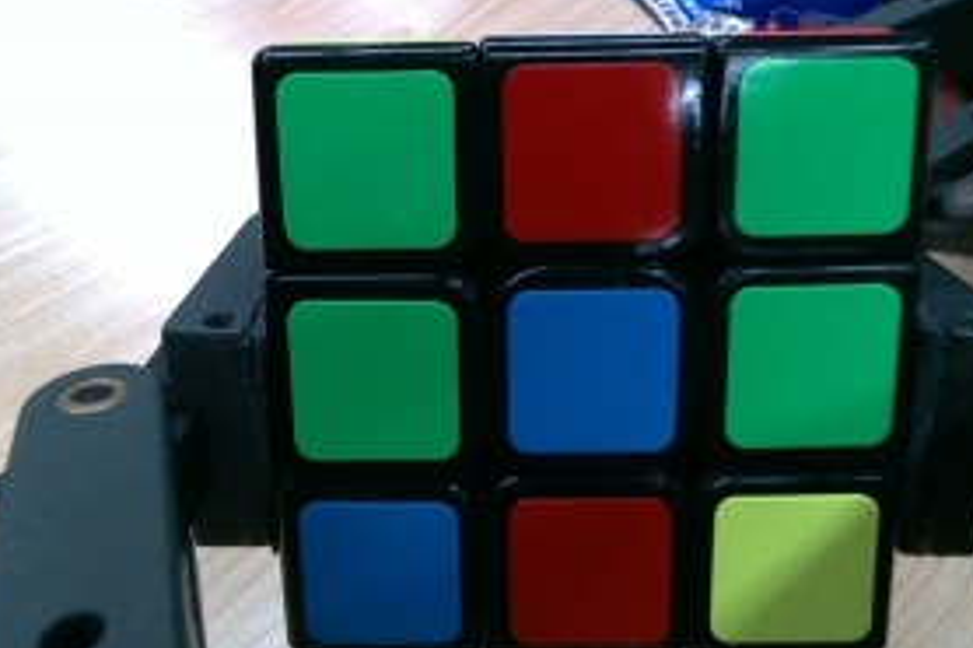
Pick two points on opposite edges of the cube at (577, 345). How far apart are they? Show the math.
Actual size ~ 6.2 cm
Edge pixels: (267, 345), (911, 345)
Apparent size = 911 - 267 = 644 px
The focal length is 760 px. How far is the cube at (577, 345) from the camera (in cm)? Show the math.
Depth = focal length * actual size / apparent size = 760 * 6.2 / 644 = 7.3 cm
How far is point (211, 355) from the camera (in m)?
0.073
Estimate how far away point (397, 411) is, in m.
0.075
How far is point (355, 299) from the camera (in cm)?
7.4
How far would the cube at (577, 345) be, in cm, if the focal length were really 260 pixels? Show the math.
Depth = focal length * actual size / apparent size = 260 * 6.2 / 644 = 2.5 cm
